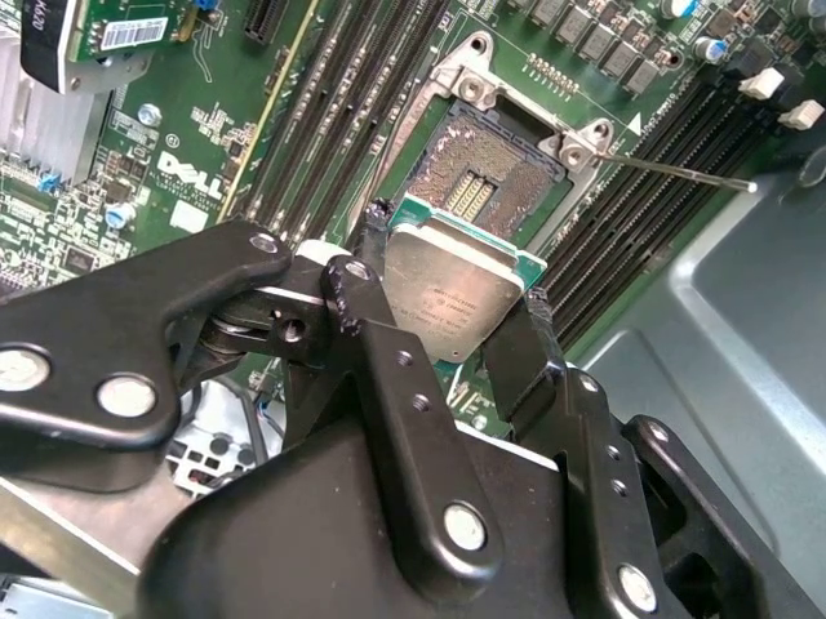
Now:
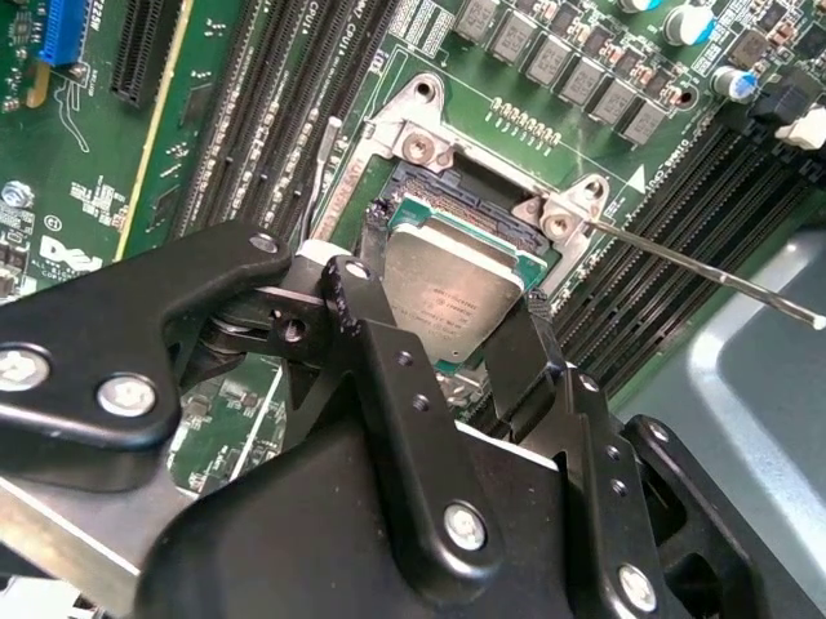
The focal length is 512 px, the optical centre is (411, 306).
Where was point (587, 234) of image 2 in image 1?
[595, 165]
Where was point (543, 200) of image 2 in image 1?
[563, 136]
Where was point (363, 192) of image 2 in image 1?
[423, 125]
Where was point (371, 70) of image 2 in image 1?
[439, 27]
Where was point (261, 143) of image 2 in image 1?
[348, 81]
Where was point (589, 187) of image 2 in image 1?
[597, 129]
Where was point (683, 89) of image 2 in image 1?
[672, 53]
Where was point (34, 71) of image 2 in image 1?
[188, 13]
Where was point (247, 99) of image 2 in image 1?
[344, 44]
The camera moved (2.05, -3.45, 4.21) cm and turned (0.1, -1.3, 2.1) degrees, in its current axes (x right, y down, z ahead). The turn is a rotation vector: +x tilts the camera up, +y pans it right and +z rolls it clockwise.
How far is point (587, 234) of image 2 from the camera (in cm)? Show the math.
In image 1: (595, 165)
Lens distortion: small
Corrected for the turn = (595, 165) rotated by (-0.1, 1.3, -2.1) degrees = (603, 158)
Shift in y = 158 - 234 = -76 px
Pixels from centre = 158 - 306 = -148 px
Depth = (focal length · move down - pixels from centre · move ahead) / shift = (512 · (-3.45) - (-148) · 4.21) / (-76) = (-1766.4 - (-623.08)) / (-76) = -1143.32 / (-76) = 15.0 cm
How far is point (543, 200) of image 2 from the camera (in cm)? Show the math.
In image 1: (563, 136)
Lens distortion: small
Corrected for the turn = (563, 136) rotated by (-0.1, 1.3, -2.1) degrees = (569, 130)
Shift in y = 130 - 200 = -70 px
Pixels from centre = 130 - 306 = -176 px
Depth = (focal length · move down - pixels from centre · move ahead) / shift = (512 · (-3.45) - (-176) · 4.21) / (-70) = (-1766.4 - (-740.96)) / (-70) = -1025.44 / (-70) = 14.6 cm
